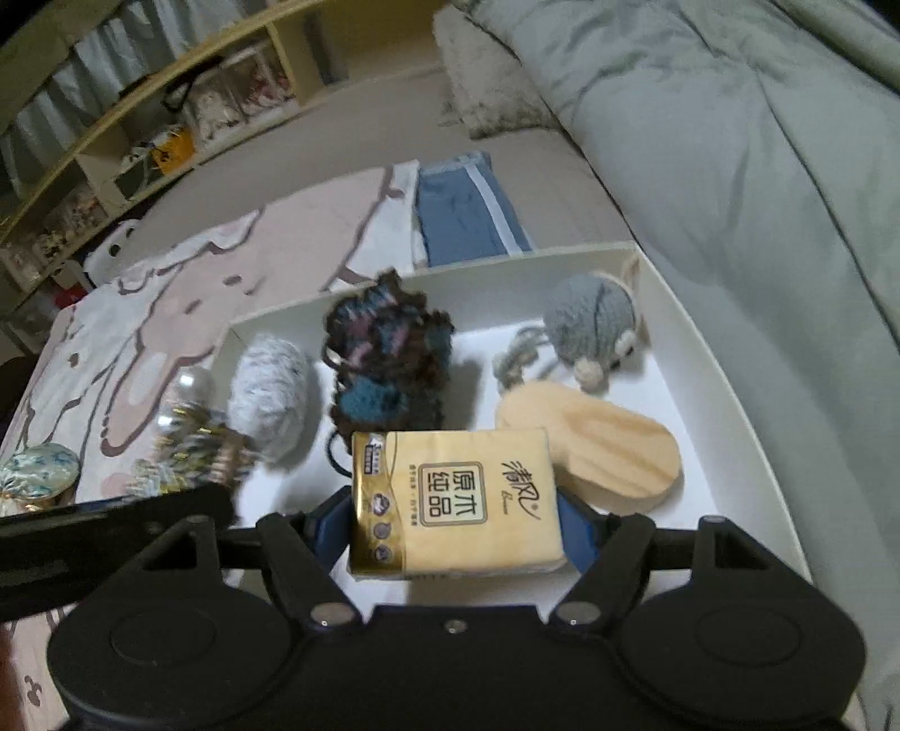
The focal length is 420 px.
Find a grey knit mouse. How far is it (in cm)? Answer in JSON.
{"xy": [592, 318], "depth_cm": 20.5}
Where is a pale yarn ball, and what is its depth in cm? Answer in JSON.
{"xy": [267, 404], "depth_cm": 21.5}
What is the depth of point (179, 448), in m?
0.13
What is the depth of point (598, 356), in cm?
21.2
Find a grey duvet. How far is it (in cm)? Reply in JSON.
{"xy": [738, 130], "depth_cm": 20.3}
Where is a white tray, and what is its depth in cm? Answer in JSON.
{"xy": [676, 384], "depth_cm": 20.6}
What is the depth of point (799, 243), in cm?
16.3
